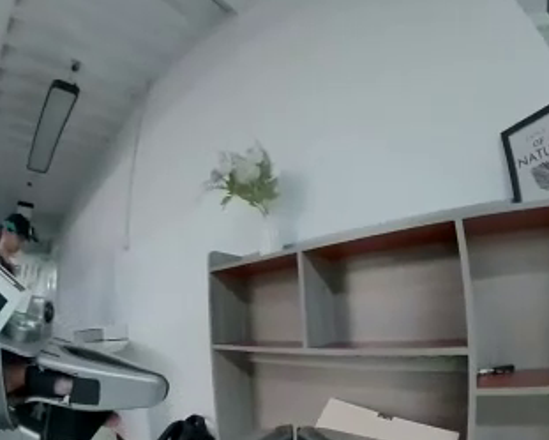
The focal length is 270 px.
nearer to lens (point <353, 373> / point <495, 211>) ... Point <495, 211>
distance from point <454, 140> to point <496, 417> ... 23.6 in
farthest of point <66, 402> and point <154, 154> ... Point <154, 154>
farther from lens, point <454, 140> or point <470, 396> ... Point <454, 140>
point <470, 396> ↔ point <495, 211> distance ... 11.7 in
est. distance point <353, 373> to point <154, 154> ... 59.5 in
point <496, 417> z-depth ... 12.6 in
